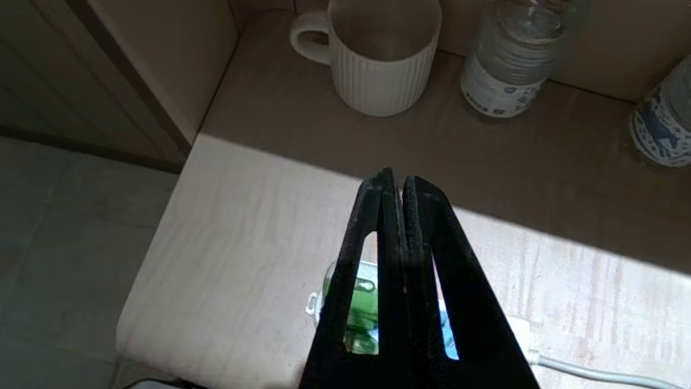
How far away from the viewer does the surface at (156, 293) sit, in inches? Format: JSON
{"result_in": 18.3}
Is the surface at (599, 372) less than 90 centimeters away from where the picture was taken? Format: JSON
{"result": true}
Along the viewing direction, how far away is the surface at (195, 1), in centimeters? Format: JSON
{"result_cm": 45.6}
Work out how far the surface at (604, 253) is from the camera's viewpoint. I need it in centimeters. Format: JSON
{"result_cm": 45.0}
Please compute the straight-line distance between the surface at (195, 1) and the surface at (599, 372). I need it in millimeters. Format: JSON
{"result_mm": 446}
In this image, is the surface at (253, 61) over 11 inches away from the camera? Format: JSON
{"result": true}
